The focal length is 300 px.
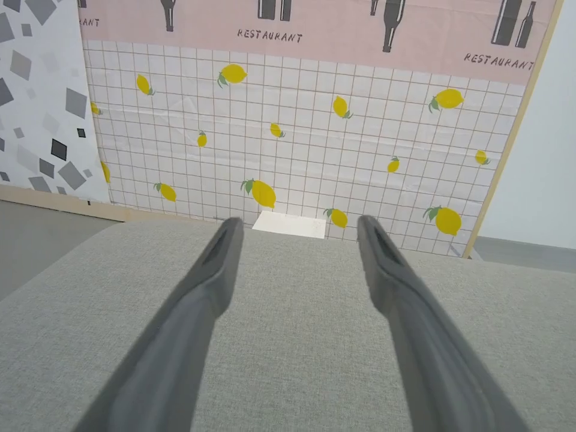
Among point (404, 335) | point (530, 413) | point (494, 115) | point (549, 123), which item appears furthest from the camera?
point (549, 123)

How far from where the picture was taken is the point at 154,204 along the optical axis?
1049 mm

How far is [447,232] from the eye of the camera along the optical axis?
3.025 ft

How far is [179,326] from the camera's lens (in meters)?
0.069

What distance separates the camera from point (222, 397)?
22.0 centimetres

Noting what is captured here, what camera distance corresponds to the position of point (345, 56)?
29.44 inches

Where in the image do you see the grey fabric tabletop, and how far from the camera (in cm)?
(296, 360), 25.1 cm

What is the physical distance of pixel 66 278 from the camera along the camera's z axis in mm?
338

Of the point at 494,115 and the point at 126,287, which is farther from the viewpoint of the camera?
the point at 494,115

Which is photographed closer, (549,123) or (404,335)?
(404,335)

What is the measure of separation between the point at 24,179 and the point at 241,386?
1.345 m

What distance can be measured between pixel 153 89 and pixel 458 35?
848 mm

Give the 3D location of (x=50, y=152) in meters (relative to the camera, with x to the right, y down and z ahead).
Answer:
(-0.851, -0.229, 1.016)

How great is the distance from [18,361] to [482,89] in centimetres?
99.7

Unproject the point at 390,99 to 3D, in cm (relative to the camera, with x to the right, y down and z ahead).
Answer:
(28.0, -32.0, 77.8)

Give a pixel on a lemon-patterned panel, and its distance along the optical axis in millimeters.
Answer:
(296, 132), 855 millimeters

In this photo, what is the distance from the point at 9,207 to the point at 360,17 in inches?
57.92

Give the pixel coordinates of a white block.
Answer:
[290,226]

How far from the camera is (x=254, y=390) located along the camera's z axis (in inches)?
8.92

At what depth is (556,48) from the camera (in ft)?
2.654
